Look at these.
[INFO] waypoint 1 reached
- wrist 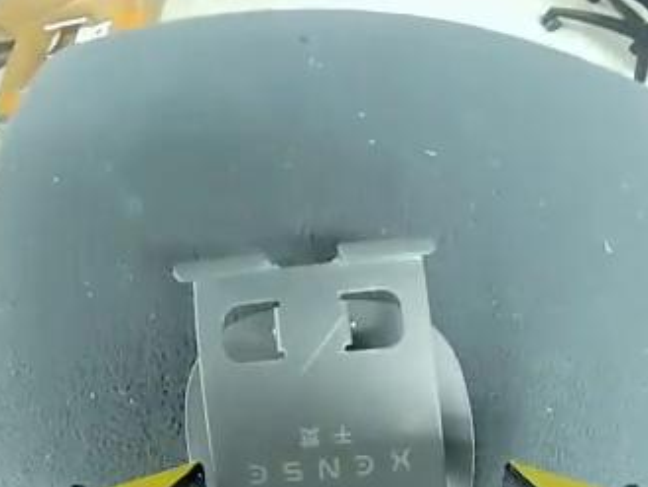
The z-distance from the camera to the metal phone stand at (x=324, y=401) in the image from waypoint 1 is 3.7 in.
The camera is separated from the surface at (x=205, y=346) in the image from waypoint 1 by 3.8 in.
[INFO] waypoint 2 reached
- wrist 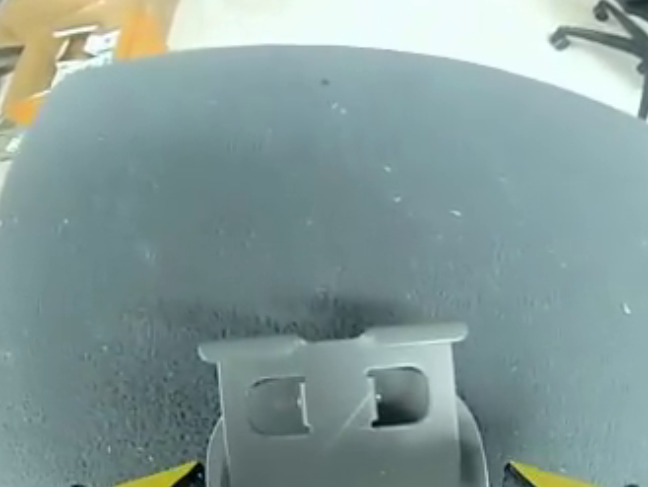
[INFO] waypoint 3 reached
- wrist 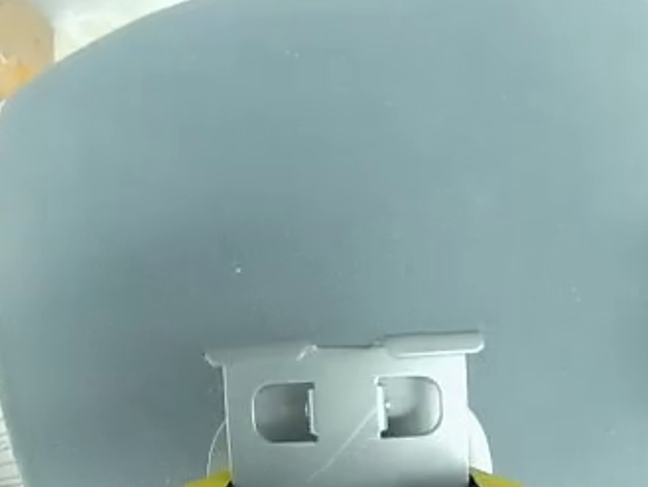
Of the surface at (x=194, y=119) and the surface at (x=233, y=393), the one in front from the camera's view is the surface at (x=233, y=393).
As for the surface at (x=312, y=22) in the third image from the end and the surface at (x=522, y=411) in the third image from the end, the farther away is the surface at (x=312, y=22) in the third image from the end.
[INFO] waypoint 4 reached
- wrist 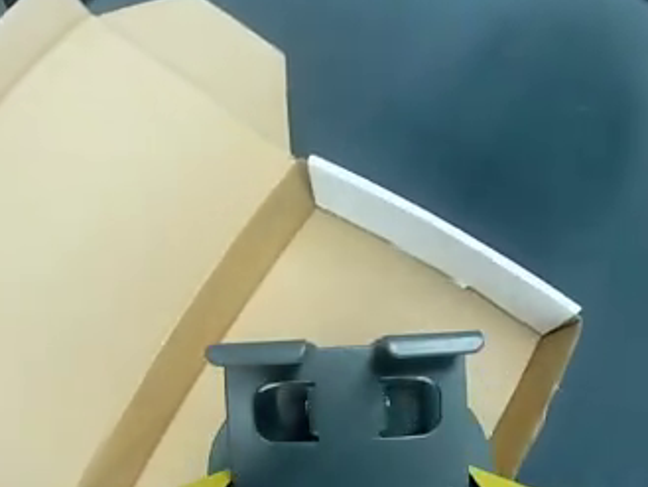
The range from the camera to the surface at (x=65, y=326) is 5.9 in.
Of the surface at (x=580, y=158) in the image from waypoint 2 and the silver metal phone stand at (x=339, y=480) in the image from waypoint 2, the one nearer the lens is the silver metal phone stand at (x=339, y=480) in the image from waypoint 2.
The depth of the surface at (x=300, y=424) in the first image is 3.6 in.
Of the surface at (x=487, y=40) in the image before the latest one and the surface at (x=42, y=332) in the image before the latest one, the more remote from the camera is the surface at (x=487, y=40) in the image before the latest one.
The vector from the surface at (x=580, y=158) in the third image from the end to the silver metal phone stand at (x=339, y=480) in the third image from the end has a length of 5.5 in.
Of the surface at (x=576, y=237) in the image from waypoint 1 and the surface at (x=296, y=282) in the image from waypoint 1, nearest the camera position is the surface at (x=296, y=282) in the image from waypoint 1.
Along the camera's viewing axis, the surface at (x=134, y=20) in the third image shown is 10.8 in out.
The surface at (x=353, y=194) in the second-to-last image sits 9.1 in from the camera.
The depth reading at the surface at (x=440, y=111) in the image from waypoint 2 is 5.5 in.
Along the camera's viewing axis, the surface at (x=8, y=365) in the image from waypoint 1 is 4.6 in out.
